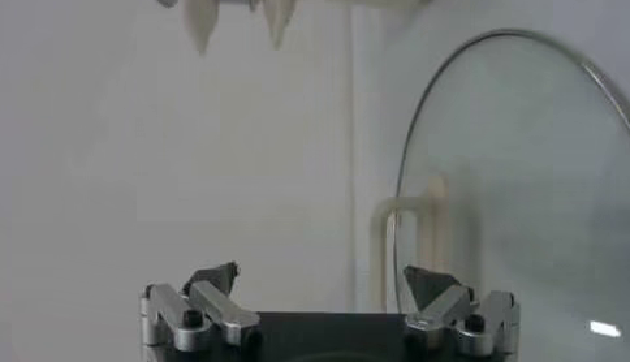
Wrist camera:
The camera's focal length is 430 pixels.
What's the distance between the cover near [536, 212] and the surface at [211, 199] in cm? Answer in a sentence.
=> It comes to 42.7 cm.
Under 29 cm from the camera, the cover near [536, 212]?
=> yep
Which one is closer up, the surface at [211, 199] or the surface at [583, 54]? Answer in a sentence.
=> The surface at [583, 54] is closest.
